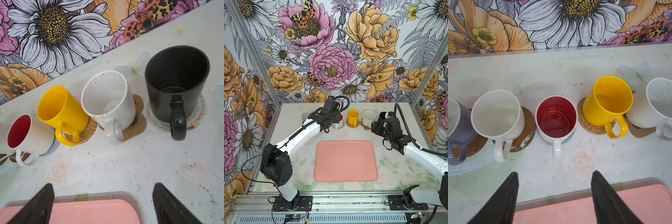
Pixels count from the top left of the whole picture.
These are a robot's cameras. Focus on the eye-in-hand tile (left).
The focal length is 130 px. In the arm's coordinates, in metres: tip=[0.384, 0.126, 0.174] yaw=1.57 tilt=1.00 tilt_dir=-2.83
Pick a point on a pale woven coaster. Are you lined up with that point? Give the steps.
Pale woven coaster: pixel (199, 110)
Spot straight below the gripper: (140, 187)
Gap right in the picture ~ 0.123 m
Gap up in the picture ~ 0.117 m
Picture right, in the arm's axes = (cos(yaw), sin(yaw)) = (cos(1.57), sin(1.57)) = (0.001, 1.000)
Picture up, in the arm's axes = (-sin(yaw), cos(yaw)) = (-1.000, 0.001)
Move = gap right * picture right + gap up * picture up = 0.123 * (0.001, 1.000) + 0.117 * (-1.000, 0.001) = (-0.117, 0.123) m
Goal = tip + move = (0.384, 0.126) + (-0.117, 0.123) = (0.267, 0.249) m
Distance to move = sqrt((-0.117)**2 + 0.123**2) = 0.170 m
Lined up (within 0.02 m)? 0.170 >= 0.02, so no
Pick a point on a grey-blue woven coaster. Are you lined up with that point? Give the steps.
Grey-blue woven coaster: pixel (54, 146)
Spot straight below the gripper: (140, 187)
Gap right in the picture ~ -0.221 m
Gap up in the picture ~ 0.094 m
Picture right, in the arm's axes = (cos(yaw), sin(yaw)) = (cos(1.57), sin(1.57)) = (0.001, 1.000)
Picture up, in the arm's axes = (-sin(yaw), cos(yaw)) = (-1.000, 0.001)
Move = gap right * picture right + gap up * picture up = -0.221 * (0.001, 1.000) + 0.094 * (-1.000, 0.001) = (-0.094, -0.221) m
Goal = tip + move = (0.384, 0.126) + (-0.094, -0.221) = (0.290, -0.095) m
Distance to move = sqrt((-0.094)**2 + (-0.221)**2) = 0.240 m
Lined up (within 0.02 m)? 0.240 >= 0.02, so no
